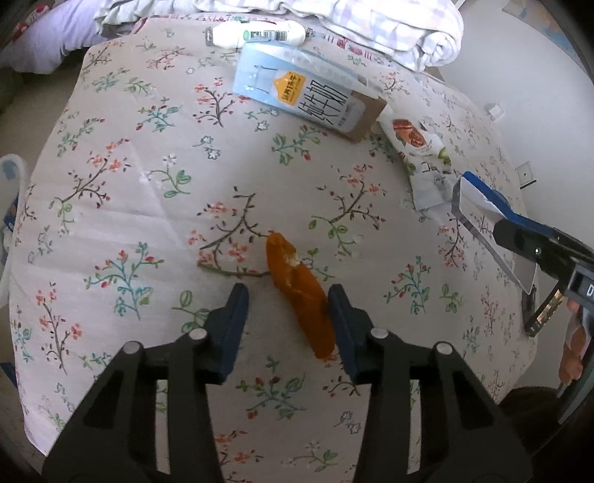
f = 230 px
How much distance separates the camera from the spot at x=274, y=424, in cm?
Its depth is about 10.2 centimeters.
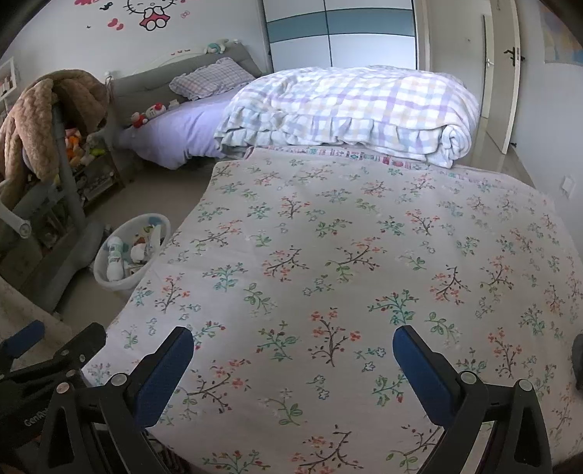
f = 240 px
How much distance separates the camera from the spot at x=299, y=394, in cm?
Its depth is about 16.9 centimeters.
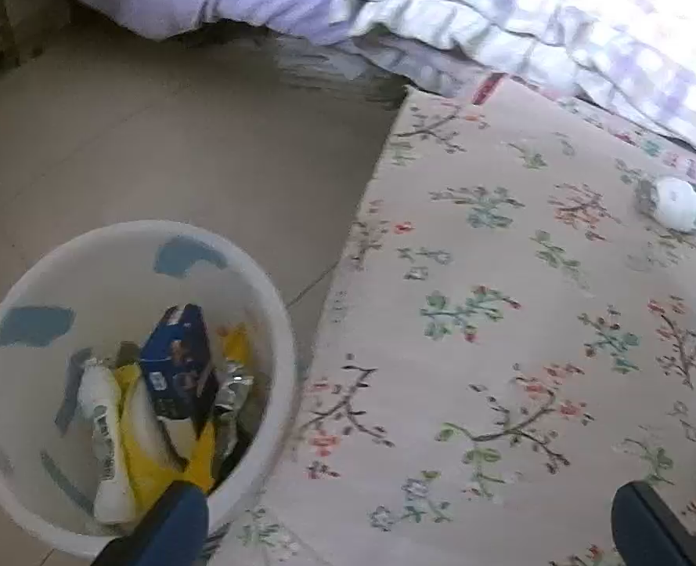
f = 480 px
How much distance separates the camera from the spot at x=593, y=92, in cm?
Its depth is about 35.9 centimeters.
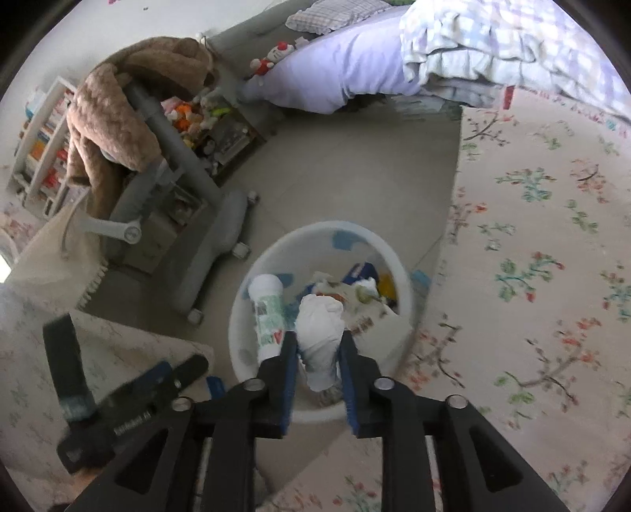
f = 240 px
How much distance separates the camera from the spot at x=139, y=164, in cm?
Its depth is about 48.1 centimeters.
